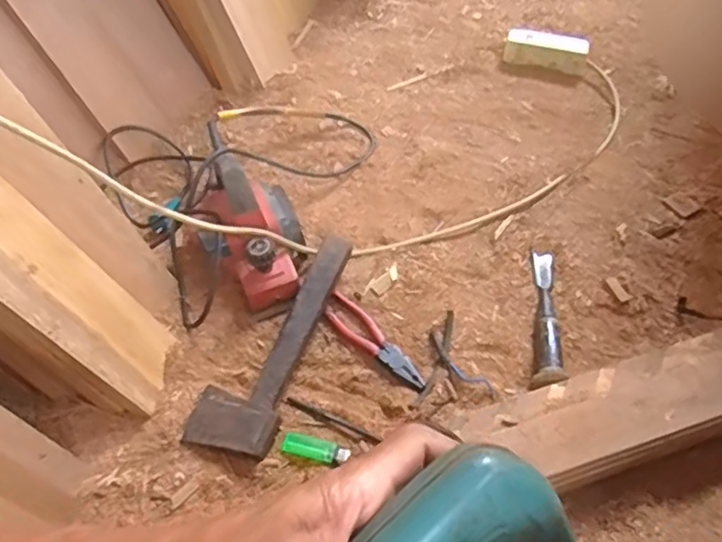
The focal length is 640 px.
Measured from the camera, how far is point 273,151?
1127 millimetres

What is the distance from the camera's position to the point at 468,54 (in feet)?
4.300

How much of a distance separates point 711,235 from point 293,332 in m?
0.663

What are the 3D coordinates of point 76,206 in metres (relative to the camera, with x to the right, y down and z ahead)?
(-0.351, -0.080, 0.785)

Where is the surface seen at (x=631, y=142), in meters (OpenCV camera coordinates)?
(0.483, -0.230, 1.135)

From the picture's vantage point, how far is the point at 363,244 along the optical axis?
989 millimetres

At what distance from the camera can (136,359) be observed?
797 mm

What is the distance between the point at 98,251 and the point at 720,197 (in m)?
0.945

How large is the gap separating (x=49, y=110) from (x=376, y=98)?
0.568m

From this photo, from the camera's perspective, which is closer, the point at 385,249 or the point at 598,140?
the point at 385,249

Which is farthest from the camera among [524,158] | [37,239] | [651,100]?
[651,100]

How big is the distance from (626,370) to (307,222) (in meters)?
0.518

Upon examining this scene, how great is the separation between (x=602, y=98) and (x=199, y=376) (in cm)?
91.1

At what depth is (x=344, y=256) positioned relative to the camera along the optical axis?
91.3cm

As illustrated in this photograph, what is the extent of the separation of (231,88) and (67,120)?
299mm

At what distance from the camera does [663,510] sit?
74.8cm

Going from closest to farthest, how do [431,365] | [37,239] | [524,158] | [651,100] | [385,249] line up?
[37,239]
[431,365]
[385,249]
[524,158]
[651,100]

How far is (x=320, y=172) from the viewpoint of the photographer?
1.088 m

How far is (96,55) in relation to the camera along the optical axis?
109.2 cm

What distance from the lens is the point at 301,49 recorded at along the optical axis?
1287 mm

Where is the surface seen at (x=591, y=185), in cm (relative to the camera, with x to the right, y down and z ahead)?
(38.4, -14.2, 105.8)

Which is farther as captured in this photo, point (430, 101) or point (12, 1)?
point (430, 101)

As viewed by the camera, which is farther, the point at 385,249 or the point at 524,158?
the point at 524,158
